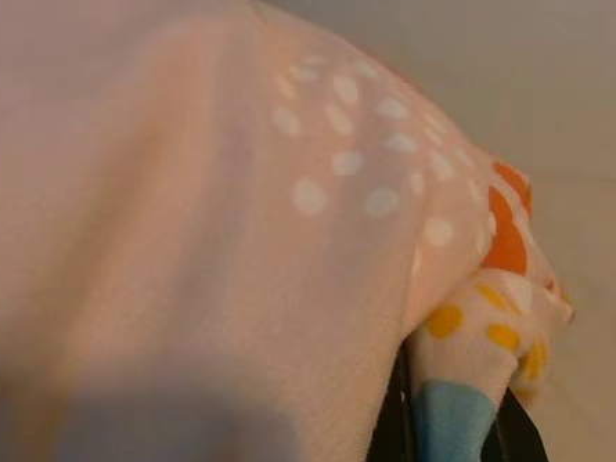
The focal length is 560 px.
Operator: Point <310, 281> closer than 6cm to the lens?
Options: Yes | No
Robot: No
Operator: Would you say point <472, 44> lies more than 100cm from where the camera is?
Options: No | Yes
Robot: No
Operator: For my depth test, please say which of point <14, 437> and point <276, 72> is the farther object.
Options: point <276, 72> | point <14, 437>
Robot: point <276, 72>
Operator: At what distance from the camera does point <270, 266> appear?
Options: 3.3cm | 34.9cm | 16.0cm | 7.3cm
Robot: 7.3cm
